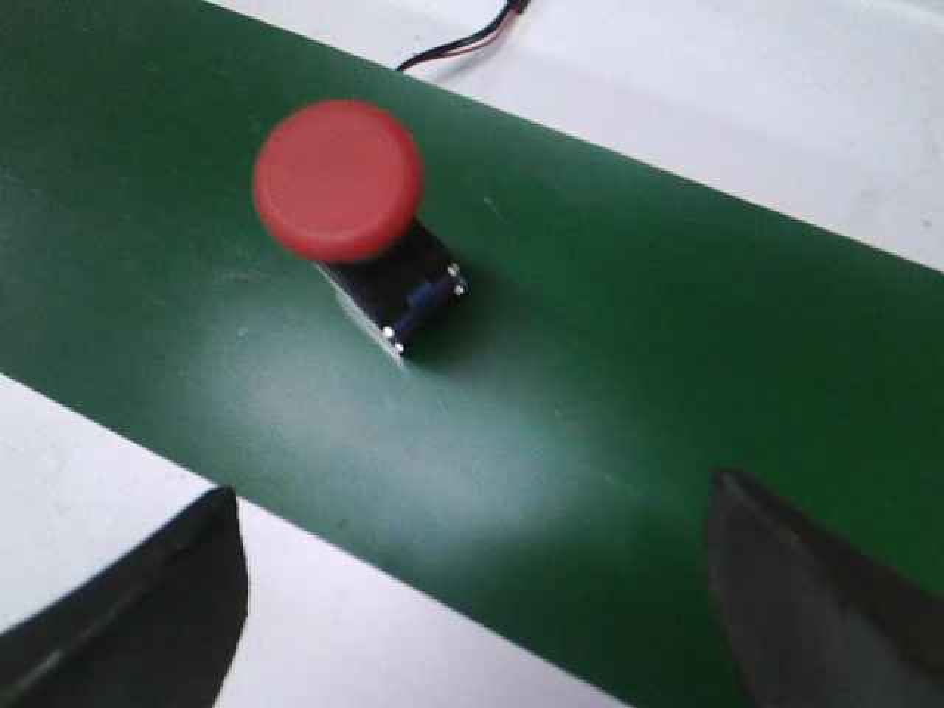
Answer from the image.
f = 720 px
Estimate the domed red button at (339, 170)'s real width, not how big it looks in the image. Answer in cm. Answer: 3.4 cm
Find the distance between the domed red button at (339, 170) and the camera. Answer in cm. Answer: 14.9 cm
